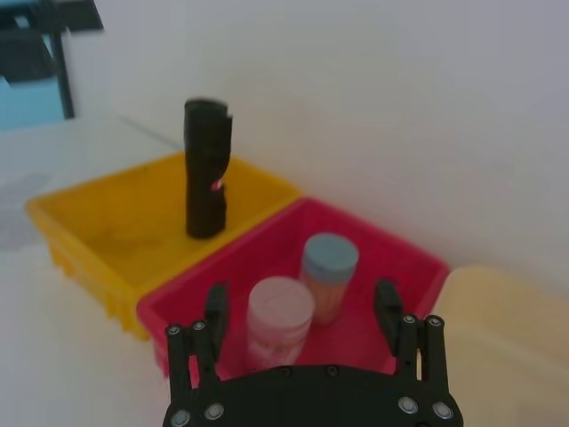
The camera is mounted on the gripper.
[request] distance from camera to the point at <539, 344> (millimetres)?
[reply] Somewhere near 349 millimetres.
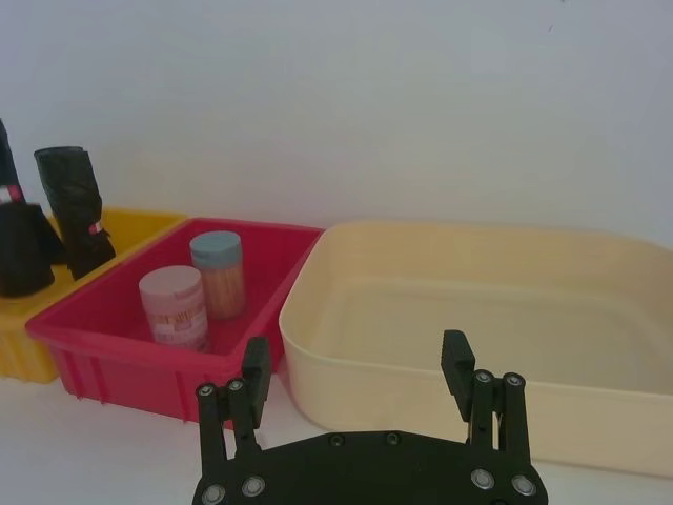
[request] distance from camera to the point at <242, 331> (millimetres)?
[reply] Somewhere near 419 millimetres.
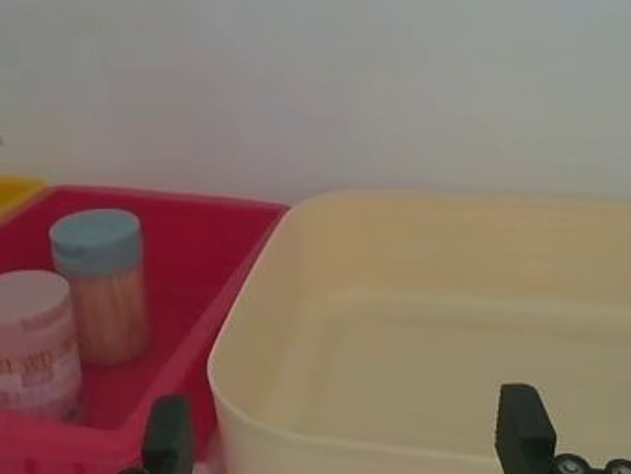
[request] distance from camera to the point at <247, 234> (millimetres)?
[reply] Somewhere near 487 millimetres.
